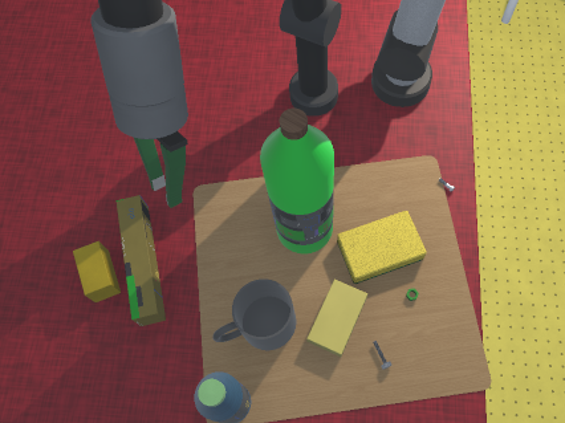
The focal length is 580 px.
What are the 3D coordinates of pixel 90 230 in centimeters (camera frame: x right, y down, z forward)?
(-29.9, 2.9, 92.8)

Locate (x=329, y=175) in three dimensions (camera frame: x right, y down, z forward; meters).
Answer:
(0.056, -0.043, 0.687)

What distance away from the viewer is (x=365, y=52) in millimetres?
1024

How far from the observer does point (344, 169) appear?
3.068 feet

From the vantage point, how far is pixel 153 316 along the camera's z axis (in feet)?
2.715

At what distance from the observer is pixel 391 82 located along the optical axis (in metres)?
0.954

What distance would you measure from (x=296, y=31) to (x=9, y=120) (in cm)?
53.7

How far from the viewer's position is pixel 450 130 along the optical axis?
950 millimetres

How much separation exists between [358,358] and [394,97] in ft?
1.398

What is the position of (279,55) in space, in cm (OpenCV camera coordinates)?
(-0.5, -27.9, 103.5)

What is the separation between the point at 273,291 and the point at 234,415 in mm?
179

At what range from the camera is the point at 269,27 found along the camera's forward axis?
3.480 feet

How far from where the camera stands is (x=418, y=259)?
851mm

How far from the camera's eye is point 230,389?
701 mm

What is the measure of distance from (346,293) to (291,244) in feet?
0.359

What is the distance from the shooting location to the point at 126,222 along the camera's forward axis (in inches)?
34.52
